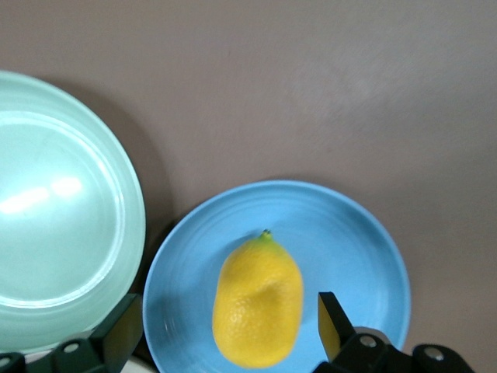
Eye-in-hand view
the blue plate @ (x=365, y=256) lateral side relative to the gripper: right
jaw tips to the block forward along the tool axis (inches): Block not visible.
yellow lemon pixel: (x=258, y=299)
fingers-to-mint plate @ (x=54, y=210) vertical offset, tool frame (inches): up by 1.5
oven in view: Nope.
